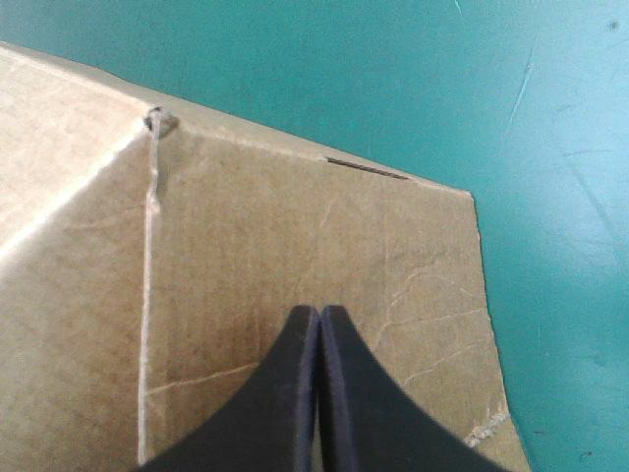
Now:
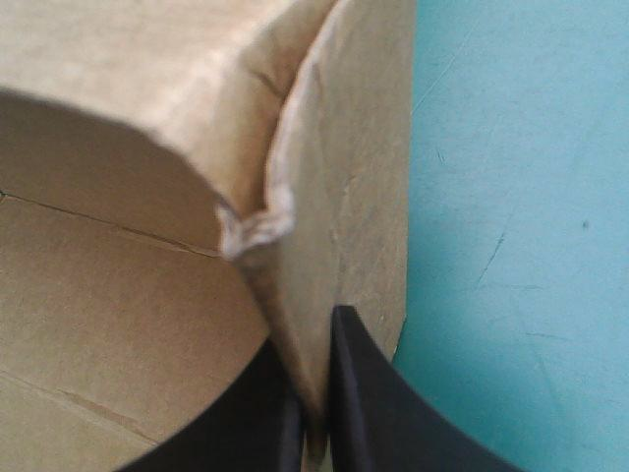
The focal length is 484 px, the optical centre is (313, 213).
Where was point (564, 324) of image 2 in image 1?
[601, 141]
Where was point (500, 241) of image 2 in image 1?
[526, 74]
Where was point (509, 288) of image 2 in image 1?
[541, 120]
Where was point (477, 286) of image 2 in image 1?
[508, 127]
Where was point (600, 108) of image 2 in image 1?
out of view
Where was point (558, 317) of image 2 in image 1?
[594, 134]
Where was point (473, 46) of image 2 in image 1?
out of view
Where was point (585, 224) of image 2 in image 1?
[614, 30]
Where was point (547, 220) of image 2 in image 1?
[573, 38]
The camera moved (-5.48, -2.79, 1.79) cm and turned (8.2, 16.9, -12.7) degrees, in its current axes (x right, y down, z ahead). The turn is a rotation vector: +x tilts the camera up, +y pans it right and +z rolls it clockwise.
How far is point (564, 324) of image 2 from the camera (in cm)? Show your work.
Match in image 1: (601, 141)
Lens distortion: small
Corrected for the turn = (601, 141) rotated by (-8.2, -16.9, 12.7) degrees = (433, 258)
Disparity in x = 433 - 564 = -131 px
Pixels from centre = 433 - 313 = 120 px
Depth = (focal length * move right - pixels from centre * move ahead) / disparity = (484 * (-5.48) - 120 * 1.79) / (-131) = (-2652.32 - 214.8) / (-131) = -2867.12 / (-131) = 21.9 cm
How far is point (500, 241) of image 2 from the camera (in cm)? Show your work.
Match in image 1: (526, 74)
Lens distortion: small
Corrected for the turn = (526, 74) rotated by (-8.2, -16.9, 12.7) degrees = (384, 184)
Disparity in x = 384 - 500 = -116 px
Pixels from centre = 384 - 313 = 71 px
Depth = (focal length * move right - pixels from centre * move ahead) / disparity = (484 * (-5.48) - 71 * 1.79) / (-116) = (-2652.32 - 127.09) / (-116) = -2779.41 / (-116) = 24.0 cm
